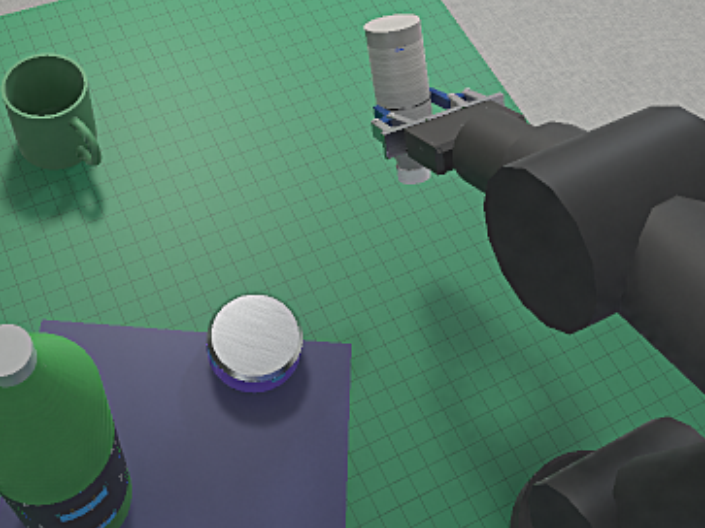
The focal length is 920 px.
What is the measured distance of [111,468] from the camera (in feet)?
2.15

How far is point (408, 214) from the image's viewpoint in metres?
0.94

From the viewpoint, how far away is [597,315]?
534mm

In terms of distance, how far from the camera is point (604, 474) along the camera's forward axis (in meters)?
0.69

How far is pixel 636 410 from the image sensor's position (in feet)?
2.85

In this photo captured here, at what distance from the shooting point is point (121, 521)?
2.493ft

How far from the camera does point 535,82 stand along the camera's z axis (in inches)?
80.25
